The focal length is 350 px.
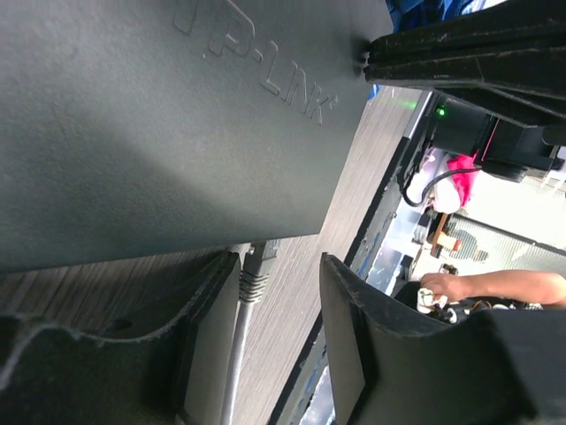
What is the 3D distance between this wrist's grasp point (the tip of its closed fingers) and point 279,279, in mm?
71

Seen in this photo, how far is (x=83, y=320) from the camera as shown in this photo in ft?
0.317

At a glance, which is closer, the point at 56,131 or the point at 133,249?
the point at 56,131

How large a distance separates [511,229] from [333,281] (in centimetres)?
396.5

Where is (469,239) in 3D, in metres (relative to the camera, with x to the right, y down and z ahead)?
(1.812, 0.244, 3.371)

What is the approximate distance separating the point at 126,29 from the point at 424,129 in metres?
0.428

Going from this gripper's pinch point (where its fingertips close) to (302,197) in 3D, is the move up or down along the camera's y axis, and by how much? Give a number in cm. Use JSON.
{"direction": "up", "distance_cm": 2.5}

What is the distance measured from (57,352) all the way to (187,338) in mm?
37

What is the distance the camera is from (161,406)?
6.0cm

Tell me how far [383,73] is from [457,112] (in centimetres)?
35.3

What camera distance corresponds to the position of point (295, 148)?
0.114 meters

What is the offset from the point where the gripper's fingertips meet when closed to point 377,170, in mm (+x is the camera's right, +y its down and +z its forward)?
(94, -61, 186)

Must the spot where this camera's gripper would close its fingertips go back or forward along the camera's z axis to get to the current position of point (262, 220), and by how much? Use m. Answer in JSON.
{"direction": "back", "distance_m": 0.037}

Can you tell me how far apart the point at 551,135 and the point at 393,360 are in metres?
0.148

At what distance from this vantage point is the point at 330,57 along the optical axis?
0.111 m

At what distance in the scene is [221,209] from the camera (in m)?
0.091

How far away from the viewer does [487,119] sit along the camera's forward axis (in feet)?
1.351

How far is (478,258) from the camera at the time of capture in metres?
3.325

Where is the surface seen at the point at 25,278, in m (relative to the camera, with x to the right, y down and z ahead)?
(-0.059, 0.015, 0.078)

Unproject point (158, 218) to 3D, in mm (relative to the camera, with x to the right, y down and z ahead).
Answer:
(-26, 1, 72)

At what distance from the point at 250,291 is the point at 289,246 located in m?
0.069

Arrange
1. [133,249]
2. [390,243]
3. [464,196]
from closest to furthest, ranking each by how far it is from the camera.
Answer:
[133,249], [390,243], [464,196]

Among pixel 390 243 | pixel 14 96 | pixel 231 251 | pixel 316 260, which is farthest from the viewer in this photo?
pixel 390 243

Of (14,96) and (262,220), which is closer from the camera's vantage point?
(14,96)

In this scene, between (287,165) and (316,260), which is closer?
(287,165)

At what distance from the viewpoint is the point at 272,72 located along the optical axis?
8.8 cm

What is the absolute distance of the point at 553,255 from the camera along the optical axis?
3318 mm
